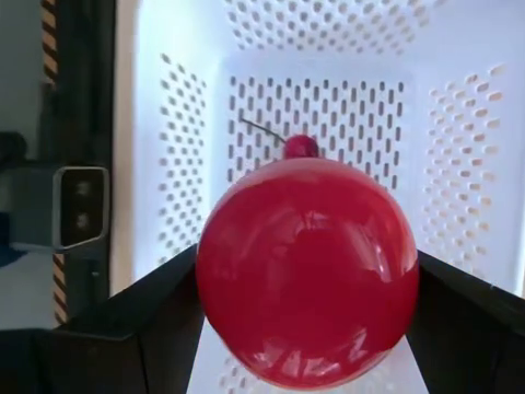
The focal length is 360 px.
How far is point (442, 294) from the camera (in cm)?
7.7
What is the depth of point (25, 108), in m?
1.017
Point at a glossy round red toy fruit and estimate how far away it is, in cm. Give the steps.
Location: (300, 143)
Edge pixels: (284, 146), (317, 146)
Apparent size = 317 - 284 = 33 px
Real size: about 1.9 cm
Depth = focal length * real size / apparent size = 360 * 1.9 / 33 = 20.7 cm
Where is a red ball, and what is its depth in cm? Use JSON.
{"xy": [307, 266], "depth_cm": 7.5}
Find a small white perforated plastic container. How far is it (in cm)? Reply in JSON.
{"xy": [405, 78], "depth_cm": 20.8}
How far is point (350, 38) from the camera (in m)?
0.182
